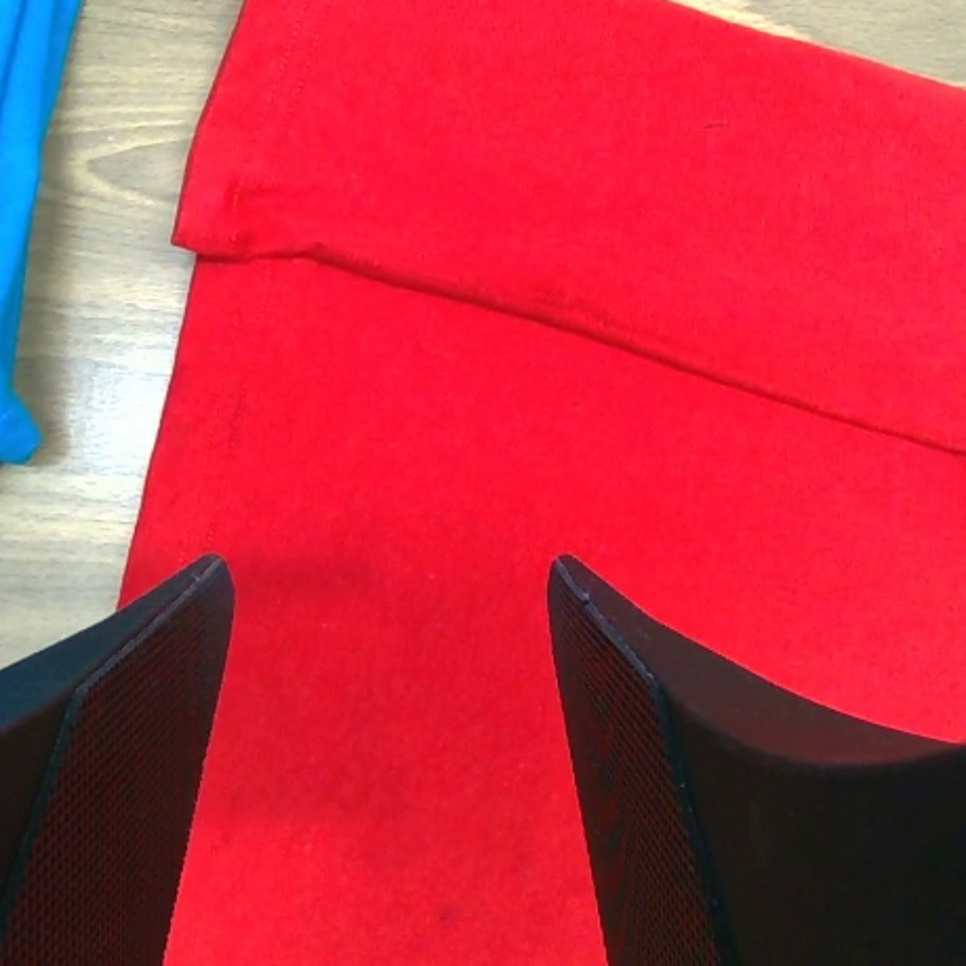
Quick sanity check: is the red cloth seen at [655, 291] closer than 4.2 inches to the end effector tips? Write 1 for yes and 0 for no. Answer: 0
